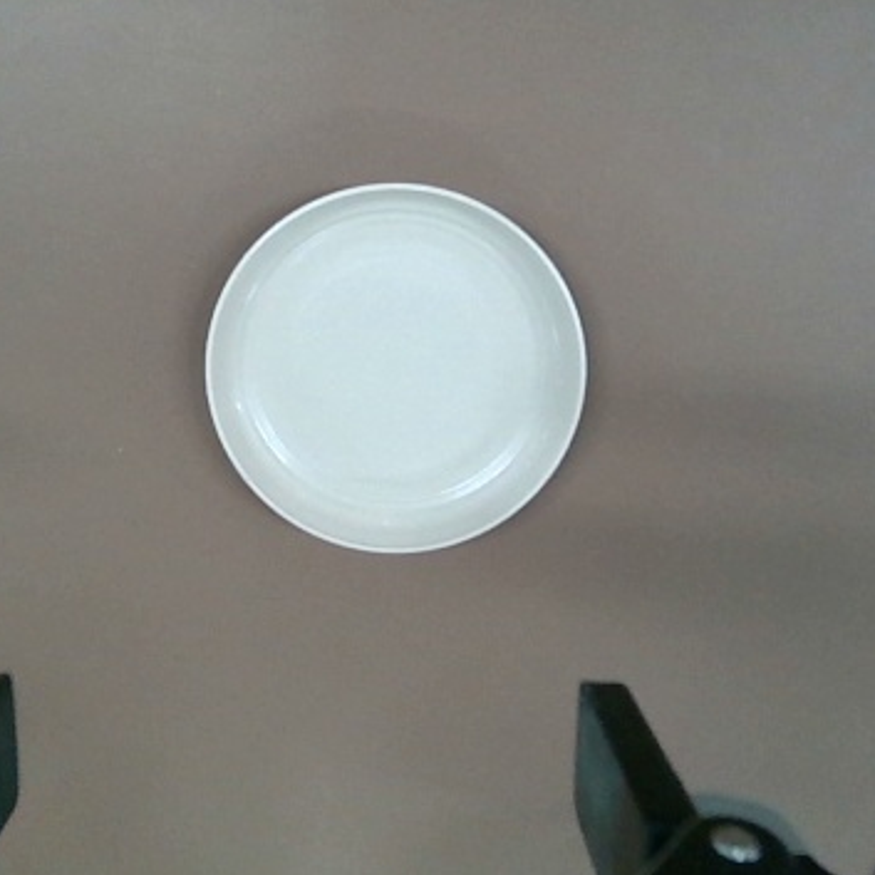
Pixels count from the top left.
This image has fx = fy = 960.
gap between jaw tips and the plate at column 397, row 355? -> ~36.2cm.
